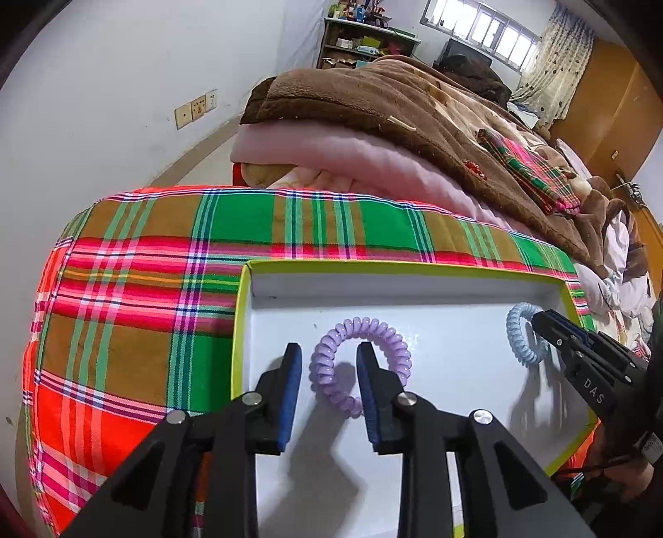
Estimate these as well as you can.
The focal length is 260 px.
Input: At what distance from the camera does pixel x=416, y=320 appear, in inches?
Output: The depth is 6.1 inches.
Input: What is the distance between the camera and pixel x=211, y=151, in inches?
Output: The camera is 38.6 inches from pixel x=211, y=151.
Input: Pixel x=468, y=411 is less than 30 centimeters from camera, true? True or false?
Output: true
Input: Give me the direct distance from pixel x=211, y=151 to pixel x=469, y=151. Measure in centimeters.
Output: Around 106.9 centimeters.
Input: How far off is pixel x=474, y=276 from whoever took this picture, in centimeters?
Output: Estimated at 15.1 centimeters.
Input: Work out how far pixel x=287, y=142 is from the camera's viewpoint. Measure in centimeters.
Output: It's about 29.5 centimeters away.
